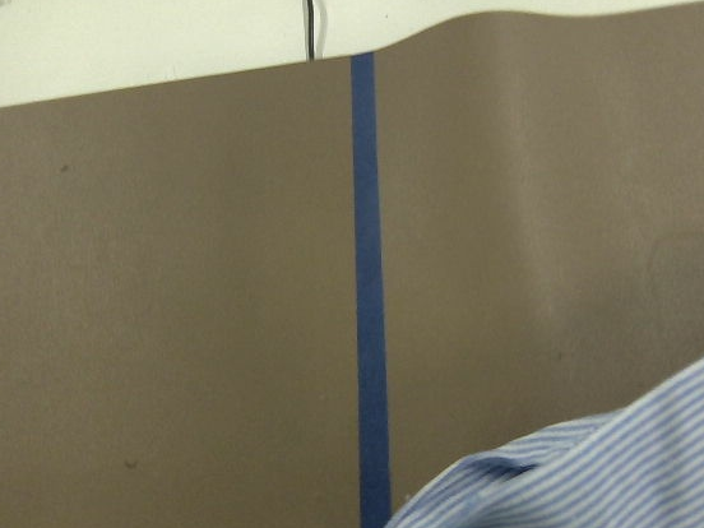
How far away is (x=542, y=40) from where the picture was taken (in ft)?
0.775

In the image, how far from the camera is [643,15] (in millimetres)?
232

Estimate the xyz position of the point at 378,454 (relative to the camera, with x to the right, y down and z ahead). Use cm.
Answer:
(0.8, 6.1, 19.1)

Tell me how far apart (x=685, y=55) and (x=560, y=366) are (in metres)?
0.132

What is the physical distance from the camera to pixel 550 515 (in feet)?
0.524

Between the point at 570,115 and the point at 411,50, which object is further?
the point at 411,50

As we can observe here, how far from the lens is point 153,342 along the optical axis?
0.729 ft

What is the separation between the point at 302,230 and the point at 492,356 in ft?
0.278

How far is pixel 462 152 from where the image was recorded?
22.5cm

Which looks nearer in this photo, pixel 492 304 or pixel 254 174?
pixel 492 304

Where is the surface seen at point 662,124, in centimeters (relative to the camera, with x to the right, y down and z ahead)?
(11.3, -5.1, 21.3)

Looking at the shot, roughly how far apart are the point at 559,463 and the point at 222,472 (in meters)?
0.108

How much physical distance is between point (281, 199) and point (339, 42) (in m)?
0.191

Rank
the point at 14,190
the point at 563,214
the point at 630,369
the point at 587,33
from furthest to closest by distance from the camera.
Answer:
the point at 14,190
the point at 587,33
the point at 563,214
the point at 630,369

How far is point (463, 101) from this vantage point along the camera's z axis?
233 mm

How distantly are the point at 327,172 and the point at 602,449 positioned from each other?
0.138 m

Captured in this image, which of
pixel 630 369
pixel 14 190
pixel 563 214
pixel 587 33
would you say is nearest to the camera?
pixel 630 369

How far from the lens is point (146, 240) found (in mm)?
240

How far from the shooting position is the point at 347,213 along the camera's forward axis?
0.741 ft

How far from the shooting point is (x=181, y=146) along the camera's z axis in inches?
10.01

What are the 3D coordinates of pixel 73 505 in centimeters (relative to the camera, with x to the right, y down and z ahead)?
(-9.5, 8.3, 20.5)

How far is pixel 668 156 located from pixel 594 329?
0.071 m

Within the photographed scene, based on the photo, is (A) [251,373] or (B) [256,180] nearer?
(A) [251,373]
